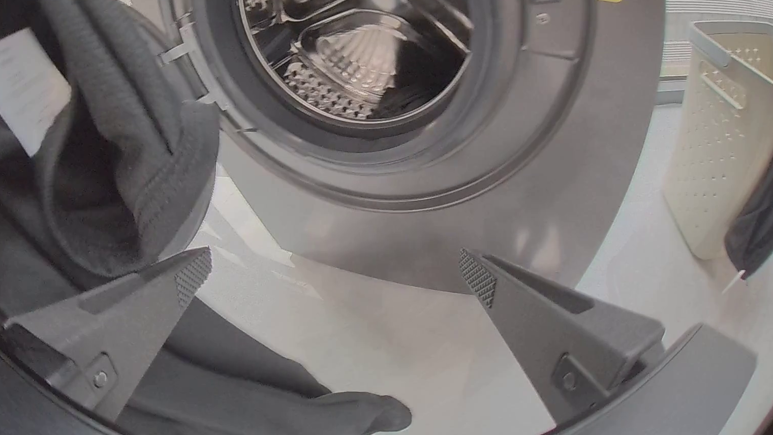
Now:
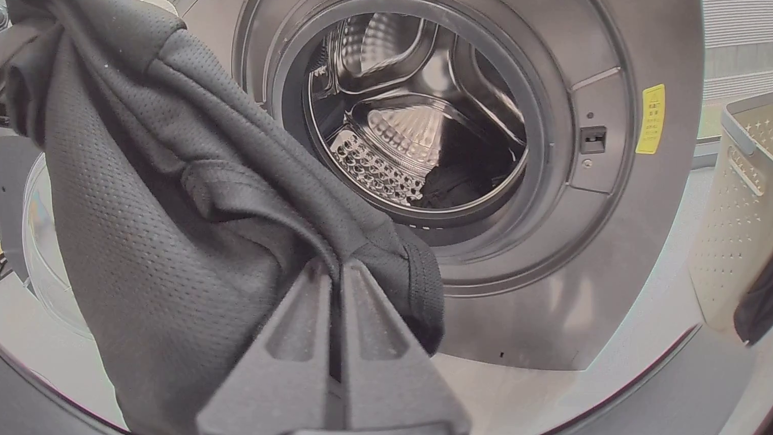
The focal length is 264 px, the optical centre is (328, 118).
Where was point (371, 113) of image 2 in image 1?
[319, 41]
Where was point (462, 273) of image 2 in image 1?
[419, 182]
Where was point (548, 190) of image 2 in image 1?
[500, 56]
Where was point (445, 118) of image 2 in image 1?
[395, 38]
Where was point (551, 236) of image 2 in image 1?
[513, 120]
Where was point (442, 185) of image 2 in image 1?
[395, 102]
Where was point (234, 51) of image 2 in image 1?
out of view
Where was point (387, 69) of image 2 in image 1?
out of view
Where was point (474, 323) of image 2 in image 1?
[439, 244]
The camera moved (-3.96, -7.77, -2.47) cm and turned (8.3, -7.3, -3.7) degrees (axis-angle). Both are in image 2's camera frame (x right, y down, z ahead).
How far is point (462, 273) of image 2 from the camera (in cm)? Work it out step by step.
Match in image 1: (419, 182)
Lens distortion: too large to triangulate
Estimated depth ≈ 29.0 cm
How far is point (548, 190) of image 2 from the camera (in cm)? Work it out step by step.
Match in image 1: (500, 56)
Lens distortion: too large to triangulate
Estimated depth ≈ 18.9 cm
